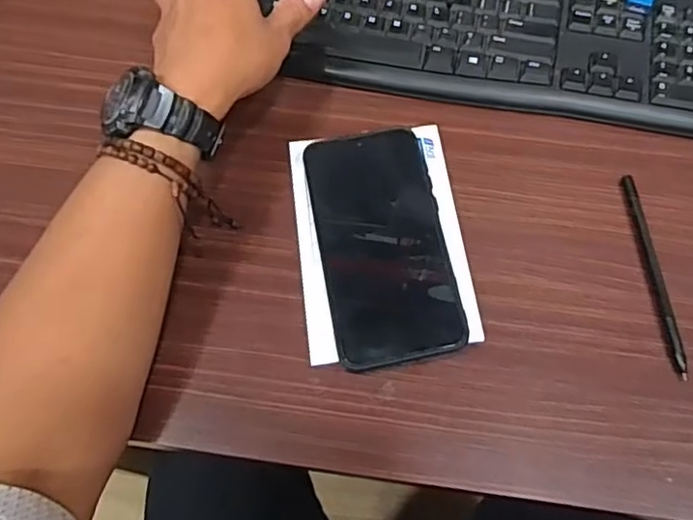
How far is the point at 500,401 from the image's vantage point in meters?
0.354

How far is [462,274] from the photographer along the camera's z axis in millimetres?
381

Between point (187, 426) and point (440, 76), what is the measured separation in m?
0.293

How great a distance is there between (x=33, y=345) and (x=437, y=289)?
219mm

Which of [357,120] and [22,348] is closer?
[22,348]

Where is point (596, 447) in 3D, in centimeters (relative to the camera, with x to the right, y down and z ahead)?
(14.6, 10.9, 34.1)

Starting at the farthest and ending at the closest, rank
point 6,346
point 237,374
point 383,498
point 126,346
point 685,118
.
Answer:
point 383,498, point 685,118, point 237,374, point 126,346, point 6,346

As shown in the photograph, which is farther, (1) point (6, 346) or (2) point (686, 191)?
(2) point (686, 191)

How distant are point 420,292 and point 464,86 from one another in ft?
0.545

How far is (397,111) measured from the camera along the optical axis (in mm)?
439

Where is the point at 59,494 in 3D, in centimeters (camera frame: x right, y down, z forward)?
(-14.1, 11.6, 31.0)

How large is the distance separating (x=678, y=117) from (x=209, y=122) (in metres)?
0.322

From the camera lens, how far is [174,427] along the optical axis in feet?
1.191

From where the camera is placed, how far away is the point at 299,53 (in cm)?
46.0

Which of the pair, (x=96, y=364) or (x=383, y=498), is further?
(x=383, y=498)

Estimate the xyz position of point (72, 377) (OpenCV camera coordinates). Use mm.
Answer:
(-137, 59, 314)

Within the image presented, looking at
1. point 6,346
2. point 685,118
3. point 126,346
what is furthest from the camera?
point 685,118

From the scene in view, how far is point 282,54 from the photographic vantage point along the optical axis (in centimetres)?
39.8

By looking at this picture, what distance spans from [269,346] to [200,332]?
0.147ft

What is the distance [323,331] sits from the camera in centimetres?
37.5

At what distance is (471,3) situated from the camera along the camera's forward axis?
18.00 inches

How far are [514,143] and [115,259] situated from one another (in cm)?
27.4

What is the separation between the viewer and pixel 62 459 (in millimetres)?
310
